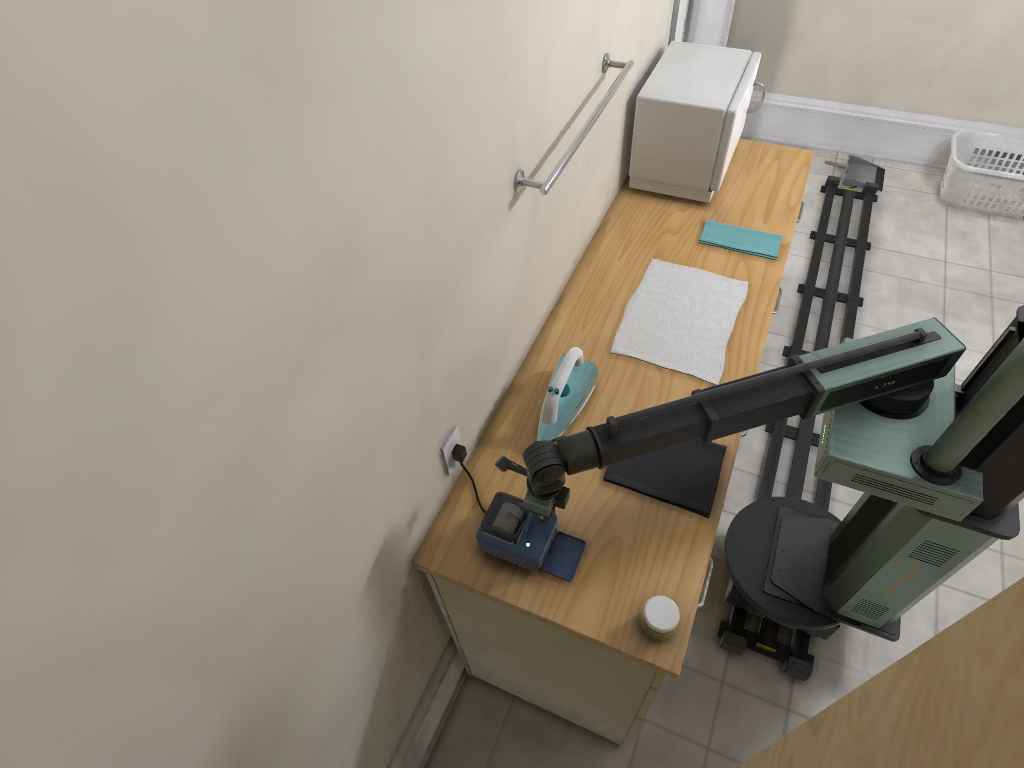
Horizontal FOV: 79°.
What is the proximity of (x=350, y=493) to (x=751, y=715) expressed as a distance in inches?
62.46

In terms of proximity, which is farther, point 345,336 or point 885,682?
point 345,336

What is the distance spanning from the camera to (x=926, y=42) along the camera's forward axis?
3.254 meters

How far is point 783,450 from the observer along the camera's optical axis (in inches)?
98.76

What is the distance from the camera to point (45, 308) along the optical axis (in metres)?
0.492

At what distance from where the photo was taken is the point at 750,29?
3541mm

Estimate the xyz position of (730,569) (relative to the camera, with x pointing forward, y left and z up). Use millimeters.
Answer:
(1978, -696, -590)

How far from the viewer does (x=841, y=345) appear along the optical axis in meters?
1.230

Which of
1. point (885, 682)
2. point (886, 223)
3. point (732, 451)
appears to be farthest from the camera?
point (886, 223)

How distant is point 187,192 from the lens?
0.581 m

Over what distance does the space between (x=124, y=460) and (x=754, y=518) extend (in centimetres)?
192.7

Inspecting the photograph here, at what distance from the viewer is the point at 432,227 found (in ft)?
3.392

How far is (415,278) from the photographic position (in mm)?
1030

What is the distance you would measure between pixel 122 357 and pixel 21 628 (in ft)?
0.836

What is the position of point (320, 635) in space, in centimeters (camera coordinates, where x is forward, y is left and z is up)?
(108.2, 33.3, -43.8)

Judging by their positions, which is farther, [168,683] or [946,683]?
[168,683]

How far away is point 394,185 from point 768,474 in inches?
78.87

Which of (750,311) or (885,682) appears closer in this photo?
(885,682)

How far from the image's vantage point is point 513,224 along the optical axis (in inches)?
53.83

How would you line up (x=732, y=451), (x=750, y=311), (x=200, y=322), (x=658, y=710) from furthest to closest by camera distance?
(x=658, y=710), (x=750, y=311), (x=732, y=451), (x=200, y=322)

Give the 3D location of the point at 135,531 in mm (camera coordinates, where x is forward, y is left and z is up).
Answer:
(639, 387, -152)

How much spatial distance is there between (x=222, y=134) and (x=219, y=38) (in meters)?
0.082

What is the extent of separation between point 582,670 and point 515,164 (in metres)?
1.147
